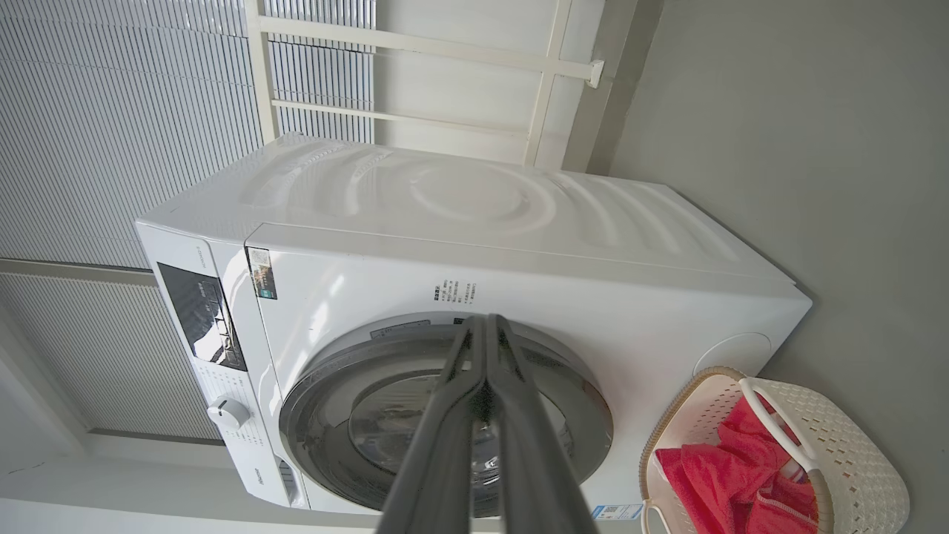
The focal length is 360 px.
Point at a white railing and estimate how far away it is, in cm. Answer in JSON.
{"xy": [549, 64], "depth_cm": 103.9}
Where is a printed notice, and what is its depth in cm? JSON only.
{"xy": [456, 291], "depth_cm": 42.1}
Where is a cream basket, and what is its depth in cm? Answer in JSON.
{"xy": [861, 494], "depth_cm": 30.5}
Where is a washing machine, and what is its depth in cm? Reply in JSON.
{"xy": [331, 253], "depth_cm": 40.3}
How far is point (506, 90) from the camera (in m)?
1.136
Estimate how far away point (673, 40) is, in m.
0.815
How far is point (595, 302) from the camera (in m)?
0.431
